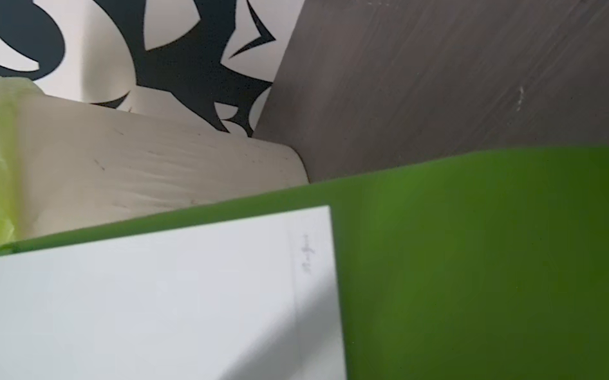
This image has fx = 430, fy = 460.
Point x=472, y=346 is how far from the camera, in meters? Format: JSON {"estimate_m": 0.090}
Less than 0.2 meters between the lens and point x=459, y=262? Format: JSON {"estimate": true}
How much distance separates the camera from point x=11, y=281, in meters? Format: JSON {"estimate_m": 0.133}
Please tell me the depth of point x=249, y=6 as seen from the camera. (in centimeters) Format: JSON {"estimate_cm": 53.9}
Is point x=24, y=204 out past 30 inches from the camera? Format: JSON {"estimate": false}
